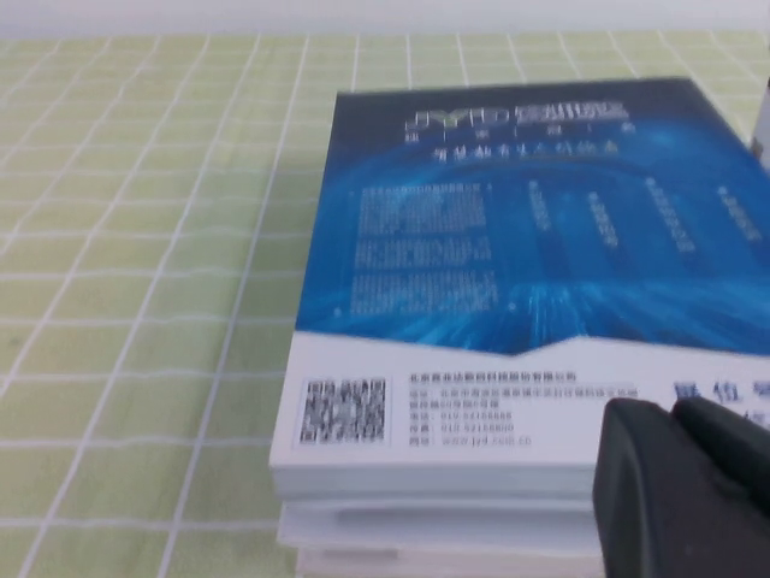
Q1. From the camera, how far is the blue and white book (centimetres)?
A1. Approx. 29.7 cm.

